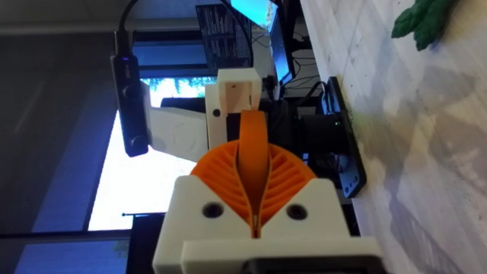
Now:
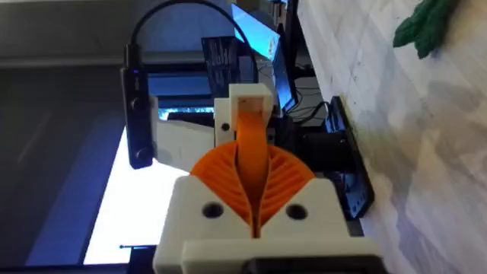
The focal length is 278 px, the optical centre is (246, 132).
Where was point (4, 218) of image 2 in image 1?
[6, 188]
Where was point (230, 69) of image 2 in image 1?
[226, 38]
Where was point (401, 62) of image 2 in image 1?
[399, 50]
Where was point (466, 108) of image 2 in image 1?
[460, 105]
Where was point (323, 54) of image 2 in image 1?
[321, 30]
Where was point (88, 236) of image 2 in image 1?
[91, 204]
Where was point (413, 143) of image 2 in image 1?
[406, 133]
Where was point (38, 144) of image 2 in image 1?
[33, 116]
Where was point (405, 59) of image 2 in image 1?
[403, 48]
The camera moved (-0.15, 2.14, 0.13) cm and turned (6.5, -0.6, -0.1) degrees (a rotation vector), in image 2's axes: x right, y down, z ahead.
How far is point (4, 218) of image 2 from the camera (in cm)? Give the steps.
Match in image 1: (6, 188)
Lens distortion: small
Corrected for the turn = (6, 188) rotated by (-6.5, 0.6, 0.1) degrees = (4, 221)
Disparity in y = 221 − 218 = 3 px, too small to triangulate
Estimated depth ≈ 230.0 cm
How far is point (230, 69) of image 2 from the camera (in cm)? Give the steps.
Match in image 1: (226, 38)
Lens distortion: small
Corrected for the turn = (226, 38) rotated by (-6.5, 0.6, 0.1) degrees = (230, 72)
Disparity in y = 72 − 69 = 3 px, too small to triangulate
Estimated depth ≈ 202.1 cm
